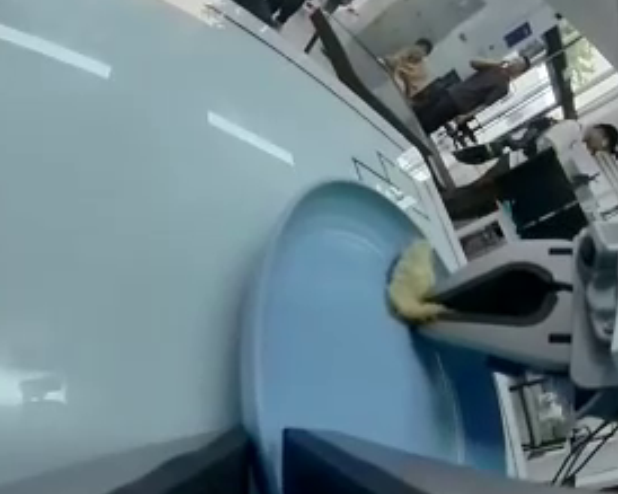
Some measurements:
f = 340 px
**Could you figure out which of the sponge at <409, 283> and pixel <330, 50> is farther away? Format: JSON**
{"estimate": "pixel <330, 50>"}

